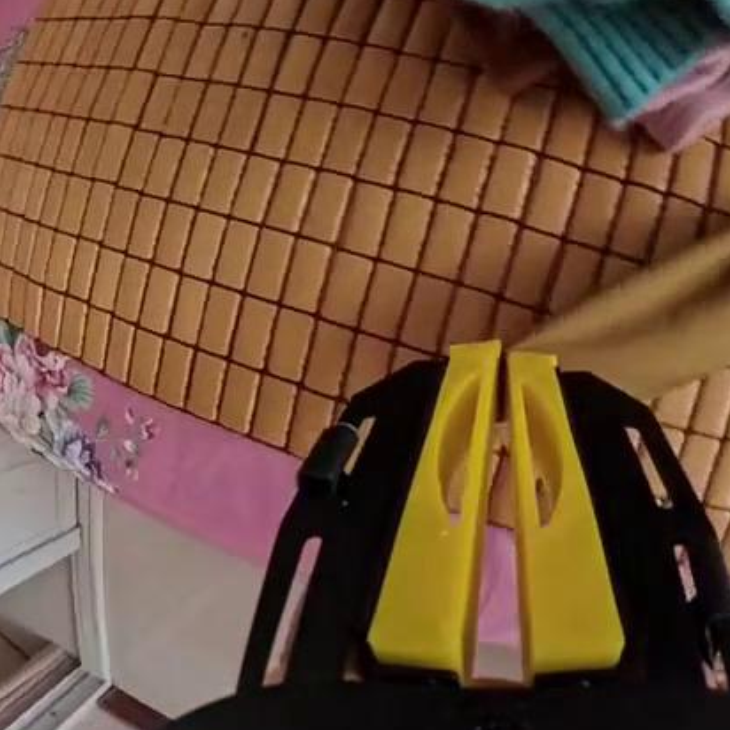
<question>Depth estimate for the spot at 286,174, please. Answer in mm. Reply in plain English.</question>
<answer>The camera sees the spot at 286,174 at a depth of 257 millimeters.</answer>
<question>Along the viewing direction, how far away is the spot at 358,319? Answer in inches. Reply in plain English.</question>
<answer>Measured from the camera, the spot at 358,319 is 10.0 inches away.</answer>
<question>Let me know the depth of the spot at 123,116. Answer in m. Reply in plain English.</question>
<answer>In this image, the depth of the spot at 123,116 is roughly 0.285 meters.</answer>
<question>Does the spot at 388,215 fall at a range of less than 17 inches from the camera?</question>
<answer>yes</answer>
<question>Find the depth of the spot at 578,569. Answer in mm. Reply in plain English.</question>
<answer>Seen from the camera, the spot at 578,569 lies at a depth of 66 millimeters.</answer>
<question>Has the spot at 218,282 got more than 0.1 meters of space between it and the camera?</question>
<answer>yes</answer>
